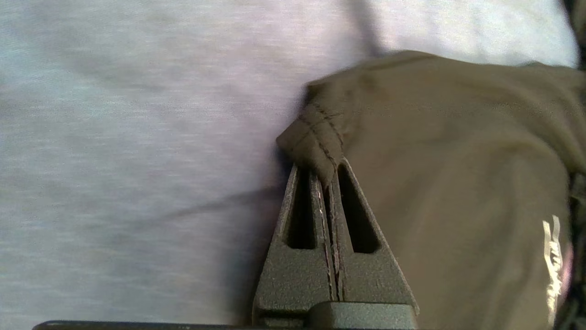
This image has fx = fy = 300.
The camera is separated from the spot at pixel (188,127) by 0.101 meters.
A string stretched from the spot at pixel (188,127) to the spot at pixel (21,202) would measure 0.049 meters.
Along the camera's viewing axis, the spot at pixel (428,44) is 0.172 meters out.
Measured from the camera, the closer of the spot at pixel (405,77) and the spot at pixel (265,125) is the spot at pixel (265,125).
